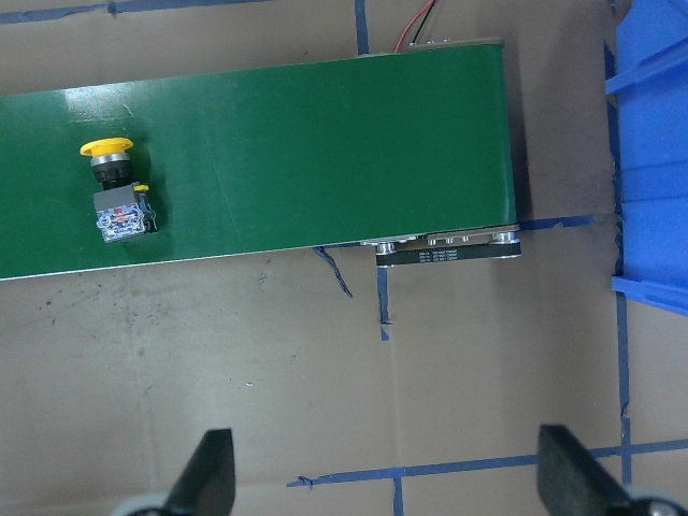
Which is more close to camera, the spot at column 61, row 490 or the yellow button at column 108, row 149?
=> yellow button at column 108, row 149
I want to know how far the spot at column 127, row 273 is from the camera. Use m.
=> 0.491
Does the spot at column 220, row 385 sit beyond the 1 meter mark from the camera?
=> no
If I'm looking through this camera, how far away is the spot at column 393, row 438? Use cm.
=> 50.8
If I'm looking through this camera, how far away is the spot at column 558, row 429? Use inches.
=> 5.5
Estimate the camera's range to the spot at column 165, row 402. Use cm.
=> 50.2
